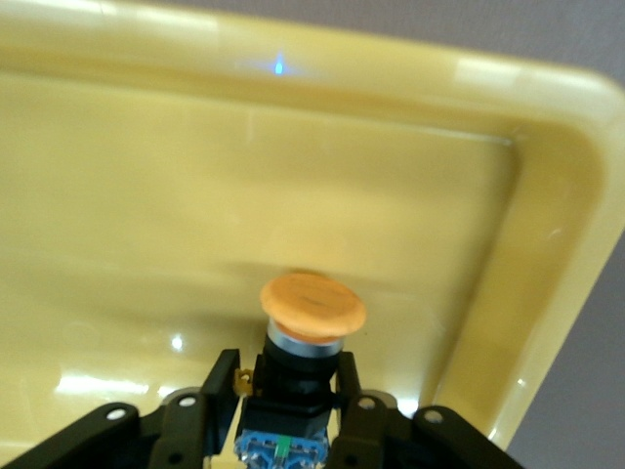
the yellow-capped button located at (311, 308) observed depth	13.3 centimetres
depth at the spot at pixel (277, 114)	12.9 centimetres
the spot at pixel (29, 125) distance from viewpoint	12.7 centimetres
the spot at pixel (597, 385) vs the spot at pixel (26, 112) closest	the spot at pixel (26, 112)
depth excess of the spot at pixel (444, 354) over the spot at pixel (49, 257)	3.1 centimetres
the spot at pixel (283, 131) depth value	13.2 centimetres
